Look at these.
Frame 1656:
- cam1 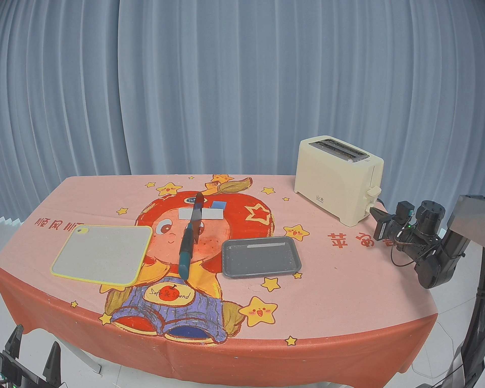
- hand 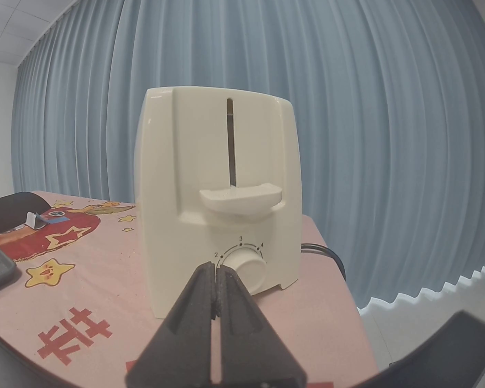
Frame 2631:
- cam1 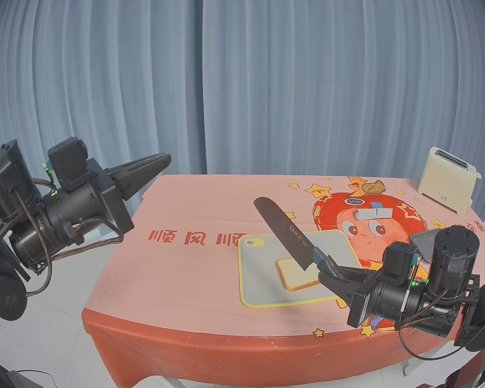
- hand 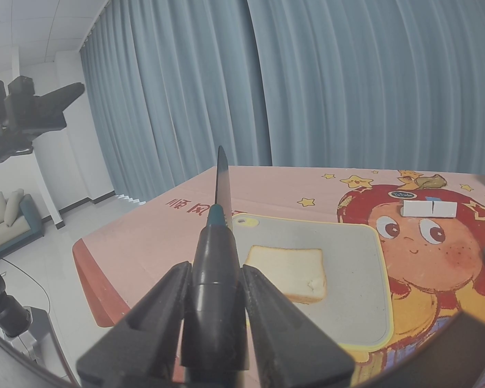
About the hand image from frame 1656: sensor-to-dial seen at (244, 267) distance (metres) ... 0.109
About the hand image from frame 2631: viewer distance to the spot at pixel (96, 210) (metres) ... 2.338
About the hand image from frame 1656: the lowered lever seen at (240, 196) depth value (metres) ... 0.098
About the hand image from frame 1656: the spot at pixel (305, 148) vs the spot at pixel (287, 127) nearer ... spot at pixel (287, 127)
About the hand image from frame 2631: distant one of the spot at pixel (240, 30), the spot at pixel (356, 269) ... spot at pixel (240, 30)
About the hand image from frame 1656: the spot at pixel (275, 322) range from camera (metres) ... 0.116
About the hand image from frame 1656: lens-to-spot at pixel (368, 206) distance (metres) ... 0.795
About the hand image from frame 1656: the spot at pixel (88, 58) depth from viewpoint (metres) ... 0.870
